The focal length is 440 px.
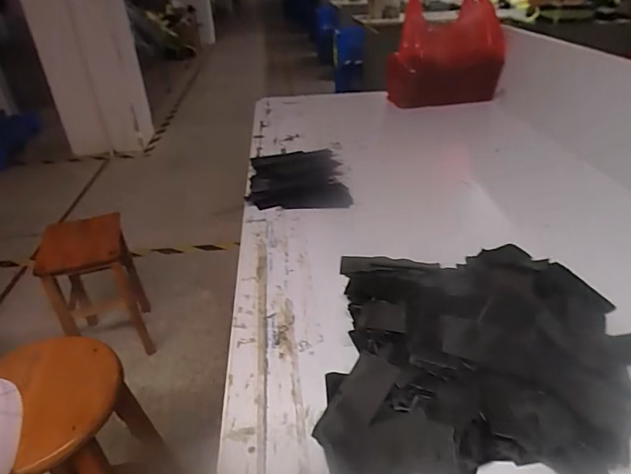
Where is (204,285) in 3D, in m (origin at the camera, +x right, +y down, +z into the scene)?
(-0.555, 0.241, 2.182)

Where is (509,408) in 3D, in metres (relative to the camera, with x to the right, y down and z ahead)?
(0.212, 0.186, 0.474)

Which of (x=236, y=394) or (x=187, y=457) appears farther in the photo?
(x=187, y=457)

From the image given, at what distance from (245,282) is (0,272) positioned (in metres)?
2.073

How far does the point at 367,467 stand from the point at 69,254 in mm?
1276

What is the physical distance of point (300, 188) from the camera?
1.011m

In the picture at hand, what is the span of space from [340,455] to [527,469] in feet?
0.641

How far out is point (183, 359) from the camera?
63.66 inches

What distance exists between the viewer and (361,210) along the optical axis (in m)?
1.325

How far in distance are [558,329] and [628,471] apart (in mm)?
173

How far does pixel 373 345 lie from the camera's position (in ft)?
1.779

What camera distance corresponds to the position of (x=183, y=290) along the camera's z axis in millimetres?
2164

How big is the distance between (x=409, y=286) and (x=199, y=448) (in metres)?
1.042

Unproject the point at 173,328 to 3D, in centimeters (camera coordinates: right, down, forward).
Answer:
(-59.9, 38.7, 183.8)

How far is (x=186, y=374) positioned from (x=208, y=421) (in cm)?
20.4

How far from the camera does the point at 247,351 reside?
0.615 m

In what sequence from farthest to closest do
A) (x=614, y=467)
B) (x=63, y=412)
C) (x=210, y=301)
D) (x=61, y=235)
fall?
(x=210, y=301) > (x=61, y=235) > (x=63, y=412) > (x=614, y=467)

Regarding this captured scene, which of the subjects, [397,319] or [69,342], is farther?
[69,342]

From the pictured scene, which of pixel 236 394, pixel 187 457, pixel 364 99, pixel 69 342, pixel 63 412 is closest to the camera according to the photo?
pixel 236 394

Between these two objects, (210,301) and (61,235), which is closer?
(61,235)

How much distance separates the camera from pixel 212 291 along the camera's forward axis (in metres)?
2.143

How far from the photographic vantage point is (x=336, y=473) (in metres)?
0.464

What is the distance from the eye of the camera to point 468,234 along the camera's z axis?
1155mm
